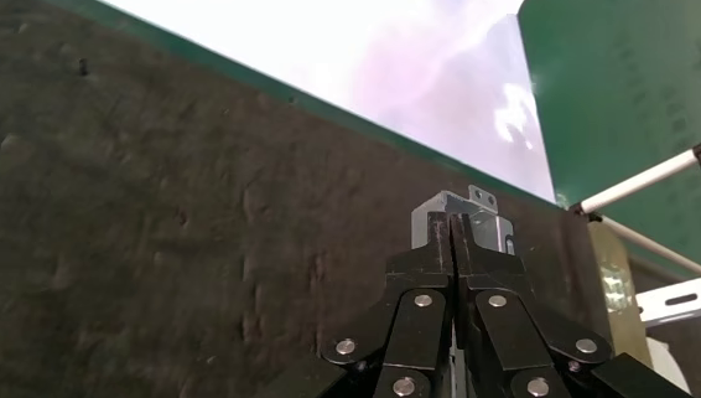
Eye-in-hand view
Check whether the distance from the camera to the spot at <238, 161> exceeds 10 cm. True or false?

True

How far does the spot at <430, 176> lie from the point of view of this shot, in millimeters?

264 mm

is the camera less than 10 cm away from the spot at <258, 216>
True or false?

False

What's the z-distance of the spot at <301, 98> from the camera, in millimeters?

236 mm

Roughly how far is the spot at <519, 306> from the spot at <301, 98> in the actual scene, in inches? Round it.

6 in

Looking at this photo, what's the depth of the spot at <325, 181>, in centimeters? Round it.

22 cm

